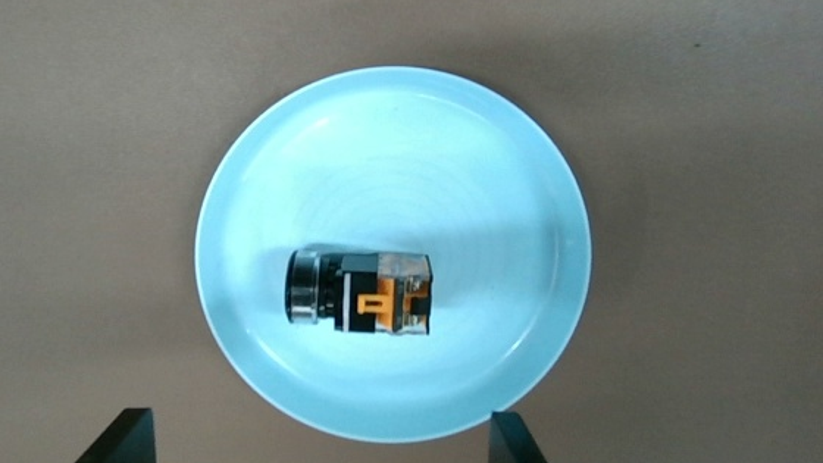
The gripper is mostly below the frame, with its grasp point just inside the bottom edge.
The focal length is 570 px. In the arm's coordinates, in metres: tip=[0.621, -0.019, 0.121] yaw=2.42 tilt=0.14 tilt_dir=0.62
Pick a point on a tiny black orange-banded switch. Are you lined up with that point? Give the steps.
Tiny black orange-banded switch: at (363, 293)
Spot straight below the gripper: (340, 320)
Gap right in the image ≈ 0.011 m
Gap up in the image ≈ 0.012 m
Image right, in the arm's axes = (cos(yaw), sin(yaw)) = (cos(2.42), sin(2.42)) = (-0.751, 0.661)
Image up, in the arm's axes = (-sin(yaw), cos(yaw)) = (-0.661, -0.751)
Move = gap right · image right + gap up · image up = 0.011 · (-0.751, 0.661) + 0.012 · (-0.661, -0.751) = (-0.016, -0.002) m
Target = tip + move = (0.621, -0.019) + (-0.016, -0.002) = (0.605, -0.021) m
Distance to move = √((-0.016)² + (-0.002)²) = 0.016 m
Lined up (within 0.02 m)? 0.016 < 0.02, so yes
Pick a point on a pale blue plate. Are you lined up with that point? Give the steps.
Pale blue plate: at (531, 175)
Spot straight below the gripper: (340, 320)
Gap right in the image ≈ 0.089 m
Gap up in the image ≈ 0.061 m
Image right, in the arm's axes = (cos(yaw), sin(yaw)) = (cos(2.42), sin(2.42)) = (-0.751, 0.661)
Image up, in the arm's axes = (-sin(yaw), cos(yaw)) = (-0.661, -0.751)
Move = gap right · image right + gap up · image up = 0.089 · (-0.751, 0.661) + 0.061 · (-0.661, -0.751) = (-0.107, 0.013) m
Target = tip + move = (0.621, -0.019) + (-0.107, 0.013) = (0.514, -0.006) m
Distance to move = √((-0.107)² + 0.013²) = 0.108 m
Lined up (within 0.02 m)? 0.108 ≥ 0.02, so no
